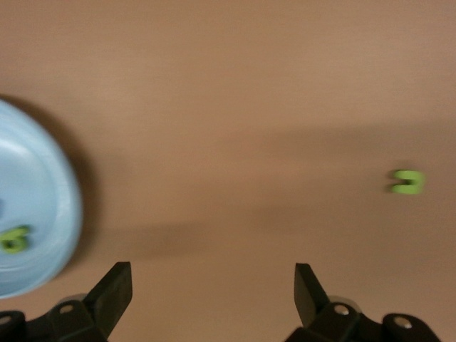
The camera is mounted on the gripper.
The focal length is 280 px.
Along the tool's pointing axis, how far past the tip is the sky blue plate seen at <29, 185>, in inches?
4.2 in
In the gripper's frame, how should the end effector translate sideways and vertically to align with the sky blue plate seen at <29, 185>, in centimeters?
left: 18.6 cm, up: 4.2 cm
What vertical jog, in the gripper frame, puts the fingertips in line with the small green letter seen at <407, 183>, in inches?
up: 1.7 in
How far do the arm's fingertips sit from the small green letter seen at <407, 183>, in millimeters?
223 mm
